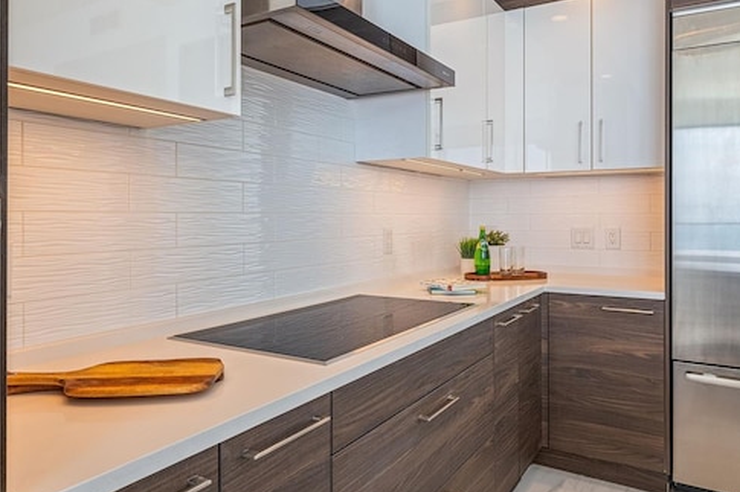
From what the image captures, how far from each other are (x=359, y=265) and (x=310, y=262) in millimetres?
325

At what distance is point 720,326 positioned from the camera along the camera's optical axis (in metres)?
2.20

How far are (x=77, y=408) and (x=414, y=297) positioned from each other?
1.36 m

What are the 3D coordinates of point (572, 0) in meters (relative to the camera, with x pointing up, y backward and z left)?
(1.21, -2.66, -1.00)

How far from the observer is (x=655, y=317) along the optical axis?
2325 mm

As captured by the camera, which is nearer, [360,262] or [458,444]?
[458,444]

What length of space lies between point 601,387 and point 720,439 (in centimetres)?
48

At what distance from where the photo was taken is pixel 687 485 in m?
2.32

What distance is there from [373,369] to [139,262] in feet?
2.33

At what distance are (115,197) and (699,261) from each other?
2149 millimetres

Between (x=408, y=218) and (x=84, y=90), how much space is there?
6.01 ft

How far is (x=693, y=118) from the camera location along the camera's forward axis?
2.21 meters

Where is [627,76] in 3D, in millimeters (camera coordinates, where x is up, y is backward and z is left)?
(800, -2553, -1218)

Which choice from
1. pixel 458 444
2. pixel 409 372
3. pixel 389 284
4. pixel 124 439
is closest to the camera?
pixel 124 439

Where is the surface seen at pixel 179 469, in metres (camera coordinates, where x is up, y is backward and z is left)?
(-0.33, -0.86, 0.28)

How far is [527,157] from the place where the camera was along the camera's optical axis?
284 cm

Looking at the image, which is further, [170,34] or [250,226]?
[250,226]

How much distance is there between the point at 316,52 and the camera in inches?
64.1

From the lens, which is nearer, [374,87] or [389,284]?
[374,87]

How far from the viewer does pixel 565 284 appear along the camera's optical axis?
2.57 m

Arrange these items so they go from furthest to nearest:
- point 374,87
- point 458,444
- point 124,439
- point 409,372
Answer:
point 374,87 → point 458,444 → point 409,372 → point 124,439

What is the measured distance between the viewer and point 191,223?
1.66 meters

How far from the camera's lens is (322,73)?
6.24 feet
